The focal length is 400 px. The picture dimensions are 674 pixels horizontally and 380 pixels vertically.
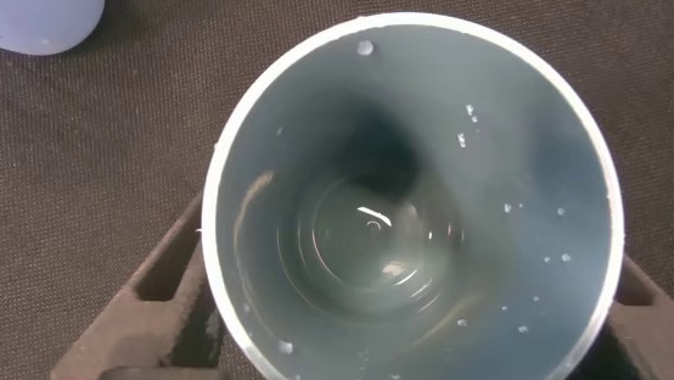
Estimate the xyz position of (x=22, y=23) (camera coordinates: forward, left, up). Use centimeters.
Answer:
(14.9, 11.5, 6.1)

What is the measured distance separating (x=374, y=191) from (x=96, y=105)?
0.122 metres

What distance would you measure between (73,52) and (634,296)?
0.216 metres

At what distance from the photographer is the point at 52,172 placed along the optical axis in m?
0.166

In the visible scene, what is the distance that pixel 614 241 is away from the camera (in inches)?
2.92

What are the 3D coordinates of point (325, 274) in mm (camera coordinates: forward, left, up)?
(157, 4, -34)

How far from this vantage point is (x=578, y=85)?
17.0cm

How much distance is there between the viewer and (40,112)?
17.0cm

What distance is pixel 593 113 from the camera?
0.168 m

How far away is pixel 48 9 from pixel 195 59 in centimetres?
5.3

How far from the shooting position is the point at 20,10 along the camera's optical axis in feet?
0.470

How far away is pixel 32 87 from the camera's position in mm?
172

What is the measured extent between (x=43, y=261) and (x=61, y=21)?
96mm

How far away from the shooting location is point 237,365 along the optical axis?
160 mm

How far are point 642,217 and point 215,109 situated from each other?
18.8 centimetres

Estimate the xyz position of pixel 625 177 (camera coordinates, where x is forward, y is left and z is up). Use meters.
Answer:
(0.165, -0.125, 0.006)

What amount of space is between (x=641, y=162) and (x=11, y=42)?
10.34 inches

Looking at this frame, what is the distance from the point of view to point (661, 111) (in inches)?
6.64
